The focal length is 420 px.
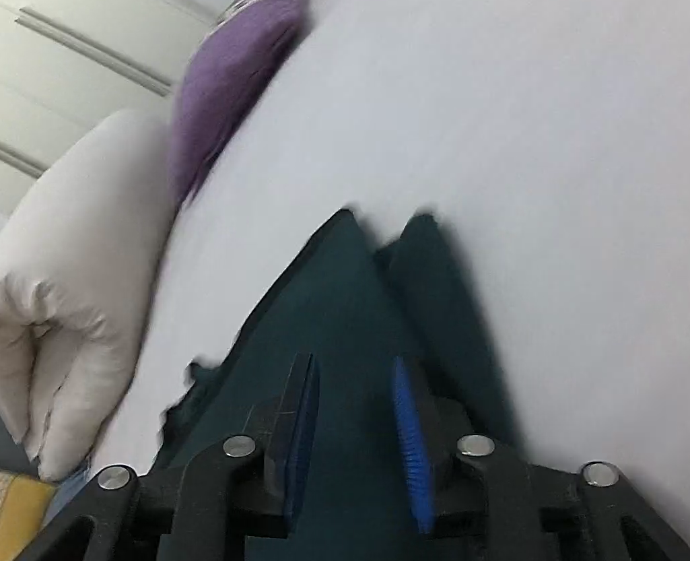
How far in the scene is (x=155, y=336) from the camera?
1.697 feet

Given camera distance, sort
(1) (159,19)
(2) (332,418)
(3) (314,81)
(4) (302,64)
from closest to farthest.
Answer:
(2) (332,418) → (3) (314,81) → (4) (302,64) → (1) (159,19)

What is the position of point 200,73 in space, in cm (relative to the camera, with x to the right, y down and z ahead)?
(-21.9, -30.8, 54.1)

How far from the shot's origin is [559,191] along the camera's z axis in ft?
0.354

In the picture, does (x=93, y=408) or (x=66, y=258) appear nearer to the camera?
(x=66, y=258)

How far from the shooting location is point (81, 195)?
60.0 cm

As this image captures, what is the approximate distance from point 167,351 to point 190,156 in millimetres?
339

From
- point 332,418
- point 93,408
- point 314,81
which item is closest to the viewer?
point 332,418

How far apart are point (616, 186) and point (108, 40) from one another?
2.073 meters

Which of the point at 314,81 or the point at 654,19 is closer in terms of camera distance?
the point at 654,19

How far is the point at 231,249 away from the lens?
1.191ft

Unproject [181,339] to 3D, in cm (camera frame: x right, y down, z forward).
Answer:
(-16.9, 6.3, 40.3)

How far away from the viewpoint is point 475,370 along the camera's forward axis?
4.36 inches

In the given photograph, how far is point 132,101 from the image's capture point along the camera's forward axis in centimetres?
167.5

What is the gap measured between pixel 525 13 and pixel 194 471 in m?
0.199

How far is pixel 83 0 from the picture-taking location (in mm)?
1257

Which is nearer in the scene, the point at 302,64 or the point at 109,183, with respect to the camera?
the point at 302,64

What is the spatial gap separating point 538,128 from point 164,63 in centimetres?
198.6

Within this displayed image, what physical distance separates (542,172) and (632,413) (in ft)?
0.252

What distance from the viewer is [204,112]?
565 millimetres

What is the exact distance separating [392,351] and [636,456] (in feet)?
0.277

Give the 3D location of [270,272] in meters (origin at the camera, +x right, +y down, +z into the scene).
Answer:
(-0.048, -0.005, 0.266)

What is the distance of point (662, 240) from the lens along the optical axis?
0.077 meters
